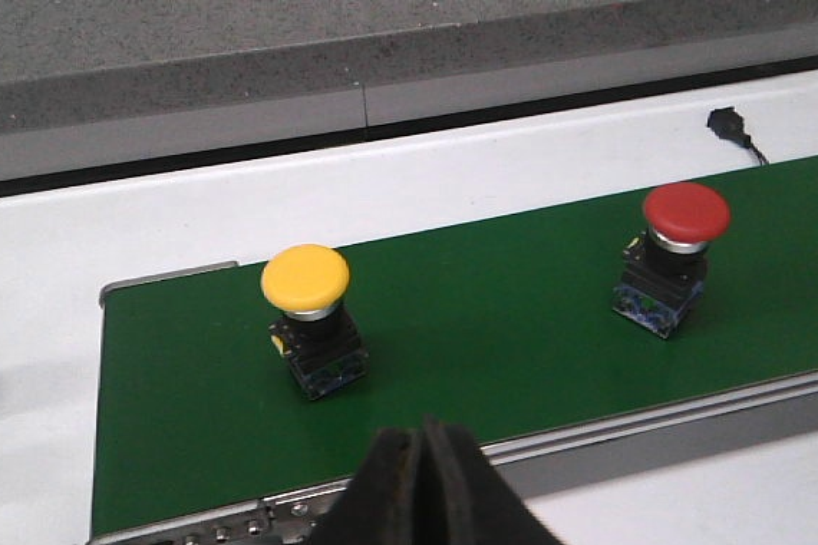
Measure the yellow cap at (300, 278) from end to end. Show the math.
True size ~ 3.8 cm
Edge pixels: (261, 278), (349, 278)
Size in the image = 349 - 261 = 88 px
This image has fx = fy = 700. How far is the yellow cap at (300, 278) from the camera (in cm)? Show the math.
Depth = focal length * true size / size in the image = 700 * 3.8 / 88 = 30.2 cm
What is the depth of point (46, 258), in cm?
51.6
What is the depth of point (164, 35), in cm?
52.1
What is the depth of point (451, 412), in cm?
34.7
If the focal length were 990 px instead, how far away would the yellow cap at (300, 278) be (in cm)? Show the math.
Depth = focal length * true size / size in the image = 990 * 3.8 / 88 = 42.8 cm
